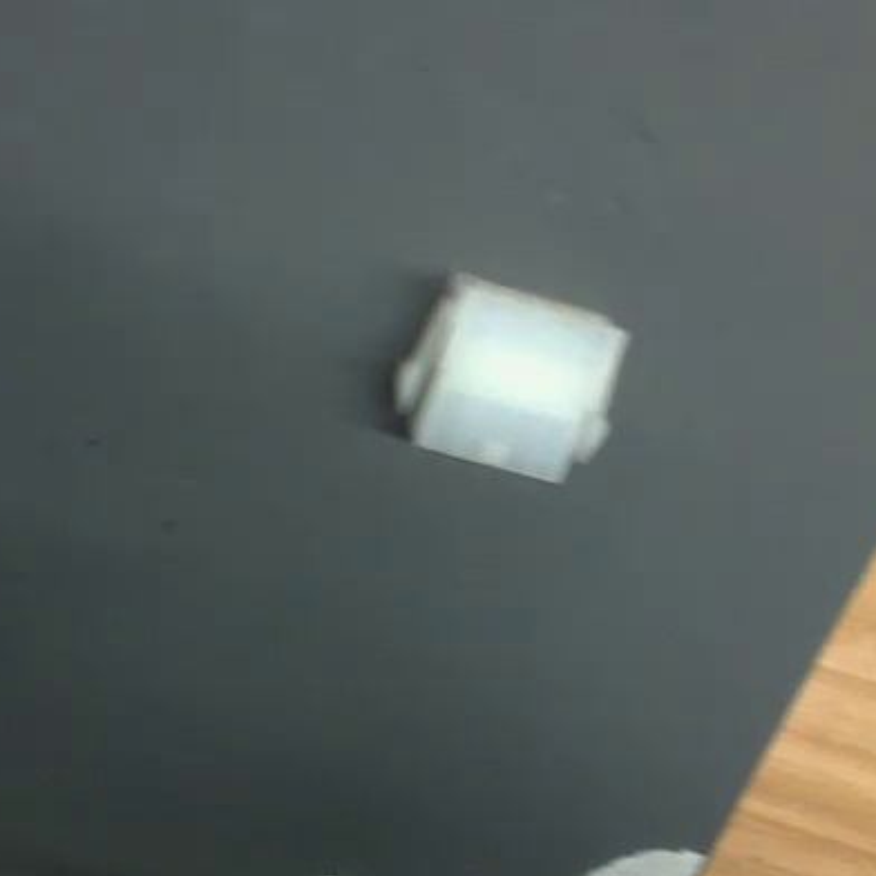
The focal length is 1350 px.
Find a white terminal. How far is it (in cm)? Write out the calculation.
Location: (508, 374)
Edge pixels: (415, 353), (606, 407)
Size in the image = √((606 − 415)² + (407 − 353)²) = 198 px
Real size ≈ 2.9 cm
Distance from the camera = focal length × real size ÷ size in the image = 1350 × 2.9 ÷ 198 = 19.8 cm
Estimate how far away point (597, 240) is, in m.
0.201
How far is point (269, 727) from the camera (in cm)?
22.2
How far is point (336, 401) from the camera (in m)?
0.205
